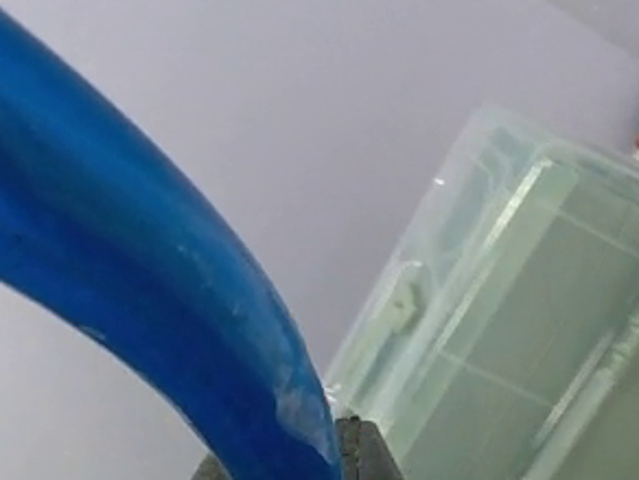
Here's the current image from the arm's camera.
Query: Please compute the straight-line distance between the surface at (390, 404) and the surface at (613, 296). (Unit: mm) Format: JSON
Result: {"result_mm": 157}
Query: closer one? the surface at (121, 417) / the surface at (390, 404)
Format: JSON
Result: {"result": "surface at (390, 404)"}
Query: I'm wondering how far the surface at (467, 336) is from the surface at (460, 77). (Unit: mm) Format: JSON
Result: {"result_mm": 425}
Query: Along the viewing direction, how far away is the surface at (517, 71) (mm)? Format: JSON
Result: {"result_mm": 900}
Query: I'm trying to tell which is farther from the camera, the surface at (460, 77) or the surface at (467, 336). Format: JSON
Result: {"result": "surface at (460, 77)"}
